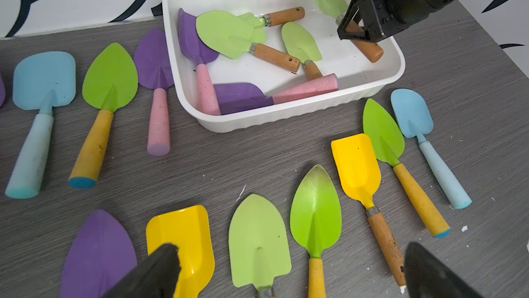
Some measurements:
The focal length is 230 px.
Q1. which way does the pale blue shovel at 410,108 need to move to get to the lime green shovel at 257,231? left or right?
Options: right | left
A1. left

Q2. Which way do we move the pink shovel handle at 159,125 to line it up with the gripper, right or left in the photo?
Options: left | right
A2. right

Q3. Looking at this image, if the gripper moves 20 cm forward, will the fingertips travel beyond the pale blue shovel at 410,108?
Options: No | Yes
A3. No

